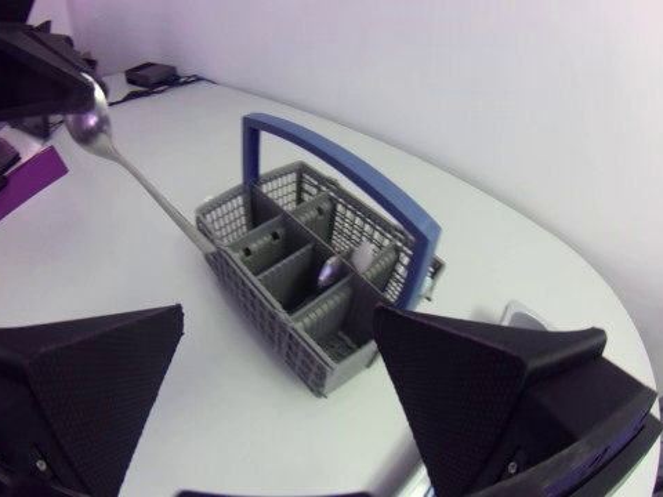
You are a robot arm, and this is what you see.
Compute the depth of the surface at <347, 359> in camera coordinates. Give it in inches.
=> 9.3 inches from the camera.
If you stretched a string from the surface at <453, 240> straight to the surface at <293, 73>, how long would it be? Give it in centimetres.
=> approx 55.8 centimetres
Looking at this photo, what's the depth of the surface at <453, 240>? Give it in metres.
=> The camera is 0.481 metres from the surface at <453, 240>.
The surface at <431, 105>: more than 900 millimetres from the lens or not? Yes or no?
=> no
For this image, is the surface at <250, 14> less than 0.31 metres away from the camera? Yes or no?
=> no
